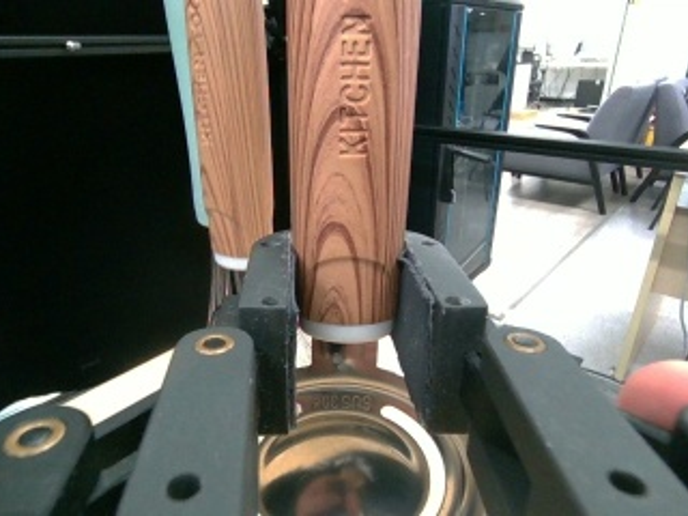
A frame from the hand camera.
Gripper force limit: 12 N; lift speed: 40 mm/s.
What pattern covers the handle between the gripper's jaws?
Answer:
A brown wood-grain pattern
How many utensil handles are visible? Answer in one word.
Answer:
Two
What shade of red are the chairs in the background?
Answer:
They're grey, not red.
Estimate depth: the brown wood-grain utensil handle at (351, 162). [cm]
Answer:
Approx. 9 centimeters.
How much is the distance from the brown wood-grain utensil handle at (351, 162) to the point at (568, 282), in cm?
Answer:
Approx. 220 centimeters.
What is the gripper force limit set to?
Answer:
12 N
